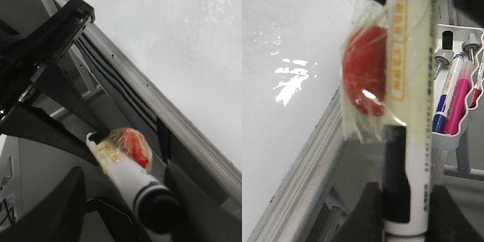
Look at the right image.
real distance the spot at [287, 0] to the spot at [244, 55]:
5.2 cm
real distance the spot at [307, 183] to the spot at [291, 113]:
4.0 cm
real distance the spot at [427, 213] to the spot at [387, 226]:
1.3 cm
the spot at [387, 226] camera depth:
10.6 cm
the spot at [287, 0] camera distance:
23.5 cm
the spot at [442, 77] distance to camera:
46.5 cm
